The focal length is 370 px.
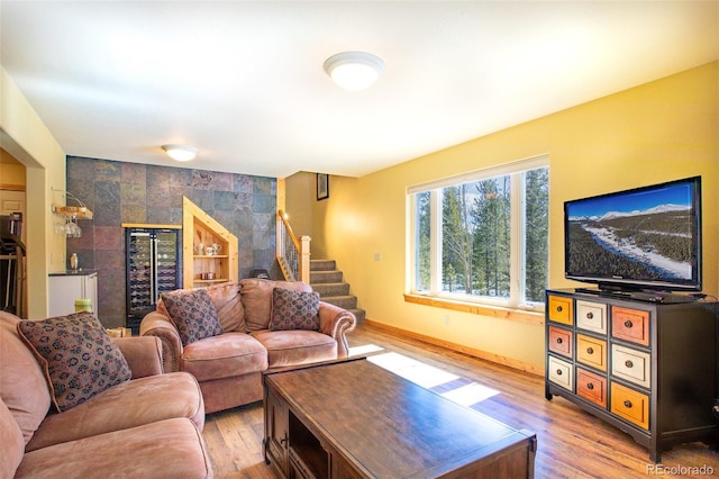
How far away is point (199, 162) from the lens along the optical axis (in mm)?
5500

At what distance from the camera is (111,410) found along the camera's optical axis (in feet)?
5.57

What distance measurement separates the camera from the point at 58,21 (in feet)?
6.77

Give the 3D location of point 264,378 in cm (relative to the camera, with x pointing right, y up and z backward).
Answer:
(-56, -81, -218)

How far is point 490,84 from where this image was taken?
2814 millimetres

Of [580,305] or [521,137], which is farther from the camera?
[521,137]

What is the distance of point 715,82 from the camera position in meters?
2.52

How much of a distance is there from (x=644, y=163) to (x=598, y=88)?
0.68 m

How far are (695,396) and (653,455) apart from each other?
0.46 m

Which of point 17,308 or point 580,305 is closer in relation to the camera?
point 580,305

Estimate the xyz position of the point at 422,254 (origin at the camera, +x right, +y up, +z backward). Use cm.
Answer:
(88, -21, -515)

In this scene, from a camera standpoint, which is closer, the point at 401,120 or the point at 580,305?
the point at 580,305

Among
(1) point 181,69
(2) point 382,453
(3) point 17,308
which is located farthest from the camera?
(3) point 17,308

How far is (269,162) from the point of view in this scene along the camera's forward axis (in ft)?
17.9

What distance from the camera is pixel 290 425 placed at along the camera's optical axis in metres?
1.88

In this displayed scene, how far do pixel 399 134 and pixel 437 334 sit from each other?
2500mm

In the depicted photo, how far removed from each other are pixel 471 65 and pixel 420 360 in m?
2.92

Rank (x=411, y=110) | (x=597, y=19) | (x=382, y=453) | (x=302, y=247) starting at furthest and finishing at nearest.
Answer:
1. (x=302, y=247)
2. (x=411, y=110)
3. (x=597, y=19)
4. (x=382, y=453)

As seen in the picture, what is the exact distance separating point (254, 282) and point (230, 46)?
2.13m

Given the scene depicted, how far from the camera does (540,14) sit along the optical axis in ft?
6.54

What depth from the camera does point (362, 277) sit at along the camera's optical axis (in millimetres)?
6297

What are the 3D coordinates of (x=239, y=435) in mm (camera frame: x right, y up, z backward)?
(-792, -1298, -2471)

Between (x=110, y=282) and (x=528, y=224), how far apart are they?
5.60 m
